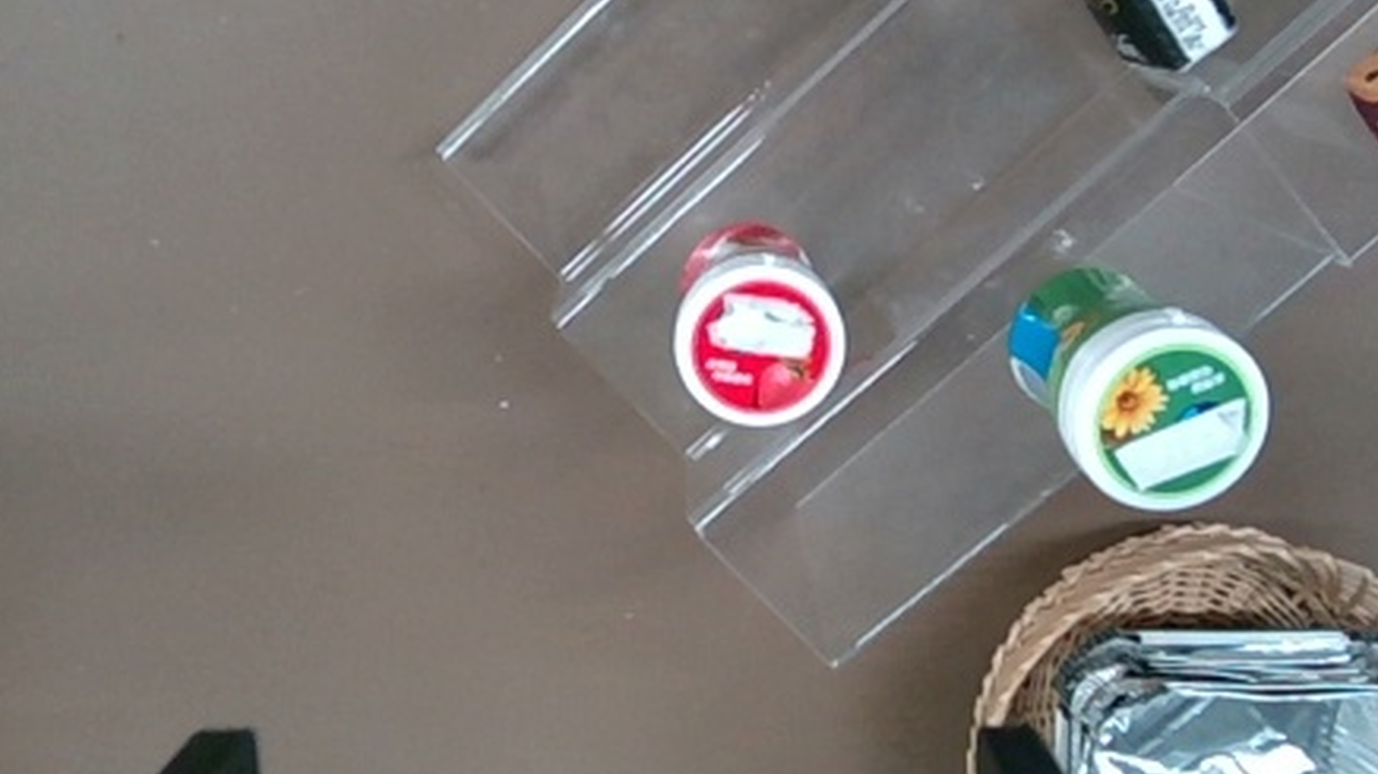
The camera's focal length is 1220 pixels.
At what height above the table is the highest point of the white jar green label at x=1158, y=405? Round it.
23 centimetres

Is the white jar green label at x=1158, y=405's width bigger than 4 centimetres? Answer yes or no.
Yes

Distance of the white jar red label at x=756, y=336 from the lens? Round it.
39 centimetres

